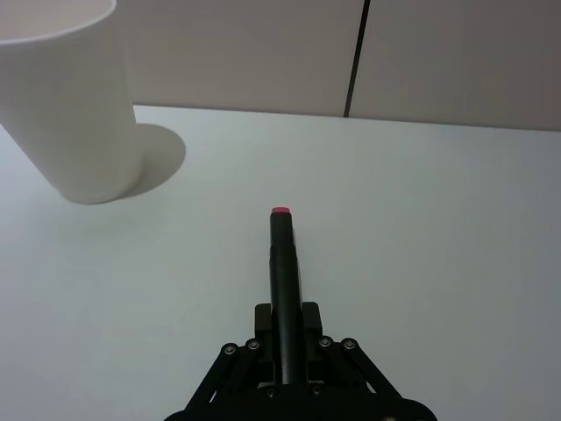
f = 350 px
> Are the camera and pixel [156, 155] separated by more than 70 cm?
No.
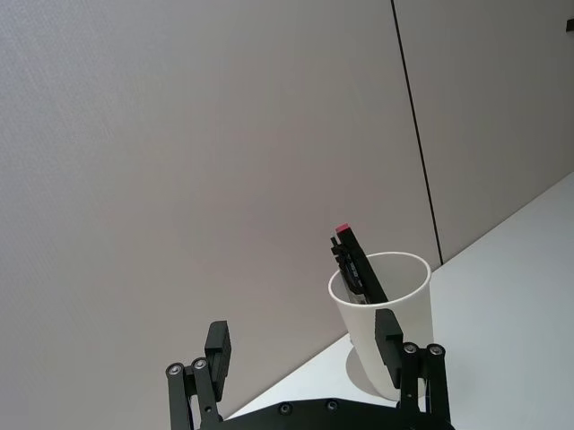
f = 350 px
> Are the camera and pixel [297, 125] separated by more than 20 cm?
Yes.
